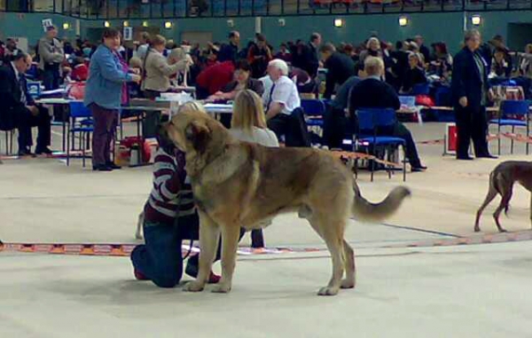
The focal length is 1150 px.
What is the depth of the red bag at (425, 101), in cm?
2257.0
